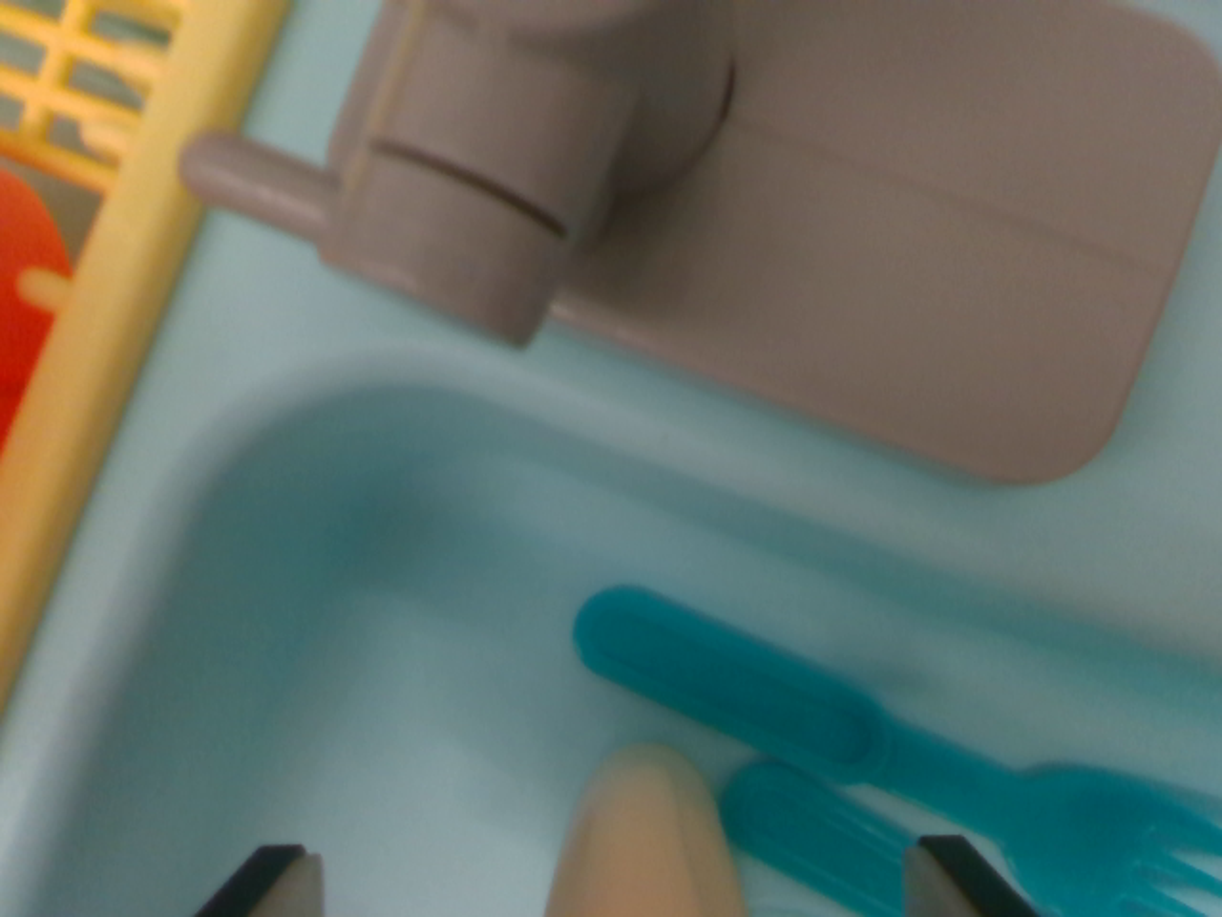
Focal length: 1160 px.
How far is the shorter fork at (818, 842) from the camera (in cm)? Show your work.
Physical size ≈ 1.4 cm
Endpoints: (798, 880), (842, 799)
Apparent size = √((842 − 798)² + (880 − 799)²) = 92 px
Depth = focal length × physical size ÷ apparent size = 1160 × 1.4 ÷ 92 = 17.7 cm
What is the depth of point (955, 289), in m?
0.114
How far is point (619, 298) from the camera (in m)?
0.116
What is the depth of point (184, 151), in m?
0.092
